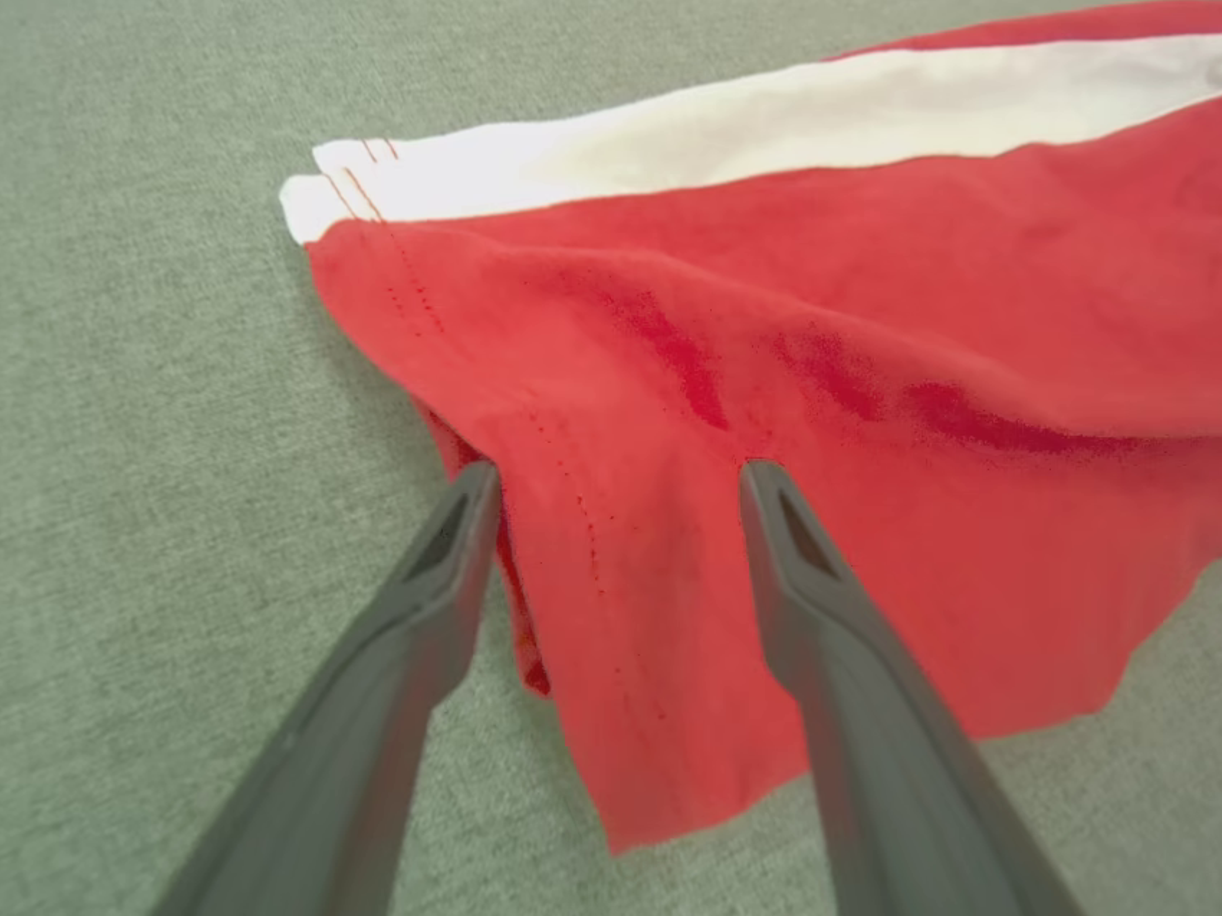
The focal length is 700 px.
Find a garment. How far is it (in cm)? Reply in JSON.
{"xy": [870, 393], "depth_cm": 16.0}
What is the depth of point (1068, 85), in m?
0.21
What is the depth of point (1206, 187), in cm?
21.1
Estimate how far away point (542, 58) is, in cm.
21.6
